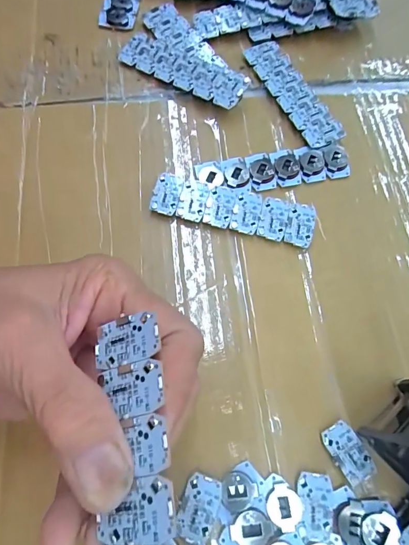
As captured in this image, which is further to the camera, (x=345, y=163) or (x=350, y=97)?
(x=350, y=97)

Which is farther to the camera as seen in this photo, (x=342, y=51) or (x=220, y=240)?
(x=342, y=51)

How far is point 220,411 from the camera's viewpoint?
20.8cm

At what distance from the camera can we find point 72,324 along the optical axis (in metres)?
0.145

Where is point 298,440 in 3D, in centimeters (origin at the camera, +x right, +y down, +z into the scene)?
(5.2, 9.3, 20.7)

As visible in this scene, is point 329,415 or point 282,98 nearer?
point 329,415

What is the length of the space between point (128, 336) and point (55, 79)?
252 millimetres

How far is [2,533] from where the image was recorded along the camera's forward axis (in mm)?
192

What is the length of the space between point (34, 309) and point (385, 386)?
0.195m

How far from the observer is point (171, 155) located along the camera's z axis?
0.883 ft

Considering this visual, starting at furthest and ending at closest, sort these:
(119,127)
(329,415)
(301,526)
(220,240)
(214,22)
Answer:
(214,22) > (119,127) > (220,240) > (329,415) > (301,526)

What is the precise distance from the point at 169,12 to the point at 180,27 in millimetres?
20

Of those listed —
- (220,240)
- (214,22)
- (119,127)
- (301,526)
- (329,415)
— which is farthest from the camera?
(214,22)

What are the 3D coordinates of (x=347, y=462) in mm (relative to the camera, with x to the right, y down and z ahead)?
(75, 100, 197)

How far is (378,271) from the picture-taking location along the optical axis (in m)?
0.246

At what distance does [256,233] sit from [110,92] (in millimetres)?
163

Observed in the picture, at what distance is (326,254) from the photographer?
0.812 feet

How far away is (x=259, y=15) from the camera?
0.311 m

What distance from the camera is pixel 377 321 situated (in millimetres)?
236

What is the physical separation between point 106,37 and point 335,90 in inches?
7.60

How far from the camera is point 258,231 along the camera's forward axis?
9.72 inches

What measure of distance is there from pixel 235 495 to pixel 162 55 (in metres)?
0.305

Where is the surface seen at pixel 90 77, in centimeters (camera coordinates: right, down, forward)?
(-9.1, -15.5, 30.1)
